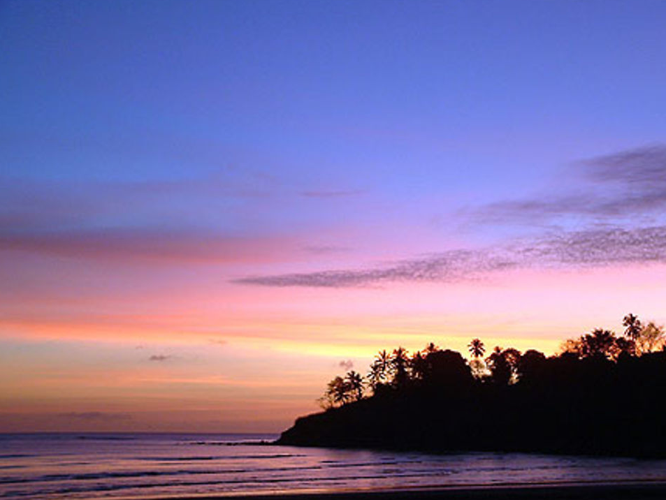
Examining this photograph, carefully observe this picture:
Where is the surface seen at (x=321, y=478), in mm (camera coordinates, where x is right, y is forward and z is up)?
(-814, 48859, -16653)

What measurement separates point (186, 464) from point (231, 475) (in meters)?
20.7

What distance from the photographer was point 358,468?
61220 mm

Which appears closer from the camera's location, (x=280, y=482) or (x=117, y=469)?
(x=280, y=482)

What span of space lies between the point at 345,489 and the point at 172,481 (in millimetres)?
16099

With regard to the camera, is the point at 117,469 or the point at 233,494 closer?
the point at 233,494

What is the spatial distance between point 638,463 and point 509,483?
26164 mm

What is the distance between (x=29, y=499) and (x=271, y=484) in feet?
48.4

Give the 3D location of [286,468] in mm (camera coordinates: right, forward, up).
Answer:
(-4437, 64634, -21019)

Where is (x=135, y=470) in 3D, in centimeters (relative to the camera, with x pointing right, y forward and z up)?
(-1875, 6375, -2092)

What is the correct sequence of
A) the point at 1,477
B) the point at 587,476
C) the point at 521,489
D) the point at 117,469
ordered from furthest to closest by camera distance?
the point at 117,469 > the point at 1,477 > the point at 587,476 > the point at 521,489

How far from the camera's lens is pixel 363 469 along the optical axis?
194 feet

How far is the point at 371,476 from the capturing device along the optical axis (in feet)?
165

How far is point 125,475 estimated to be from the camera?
186 ft

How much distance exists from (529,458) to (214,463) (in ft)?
115

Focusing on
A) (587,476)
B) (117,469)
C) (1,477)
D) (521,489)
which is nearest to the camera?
(521,489)

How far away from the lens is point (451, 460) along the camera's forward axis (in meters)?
72.8

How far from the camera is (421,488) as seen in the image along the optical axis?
39.4m

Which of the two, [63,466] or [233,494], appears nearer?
[233,494]

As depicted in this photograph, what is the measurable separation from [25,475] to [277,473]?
2123cm

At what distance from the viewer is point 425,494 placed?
35.3 meters

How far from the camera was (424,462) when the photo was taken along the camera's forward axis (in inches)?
2745

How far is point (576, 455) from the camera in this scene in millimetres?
78762
